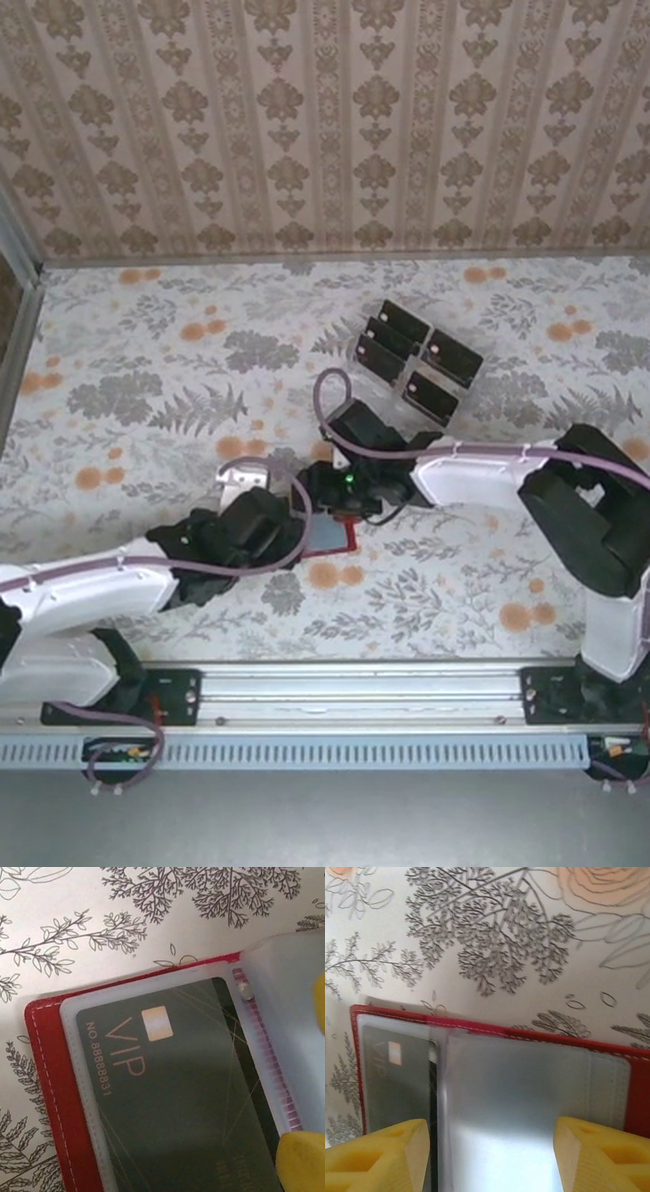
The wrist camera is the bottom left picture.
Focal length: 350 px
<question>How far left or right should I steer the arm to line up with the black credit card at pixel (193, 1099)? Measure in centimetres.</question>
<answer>Right 2.0 centimetres</answer>
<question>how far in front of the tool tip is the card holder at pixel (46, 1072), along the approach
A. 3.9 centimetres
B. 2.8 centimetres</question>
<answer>B</answer>
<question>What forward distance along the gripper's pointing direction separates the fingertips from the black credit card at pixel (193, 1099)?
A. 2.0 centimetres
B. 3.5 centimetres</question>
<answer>A</answer>
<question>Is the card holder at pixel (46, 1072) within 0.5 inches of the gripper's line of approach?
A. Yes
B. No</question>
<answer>B</answer>
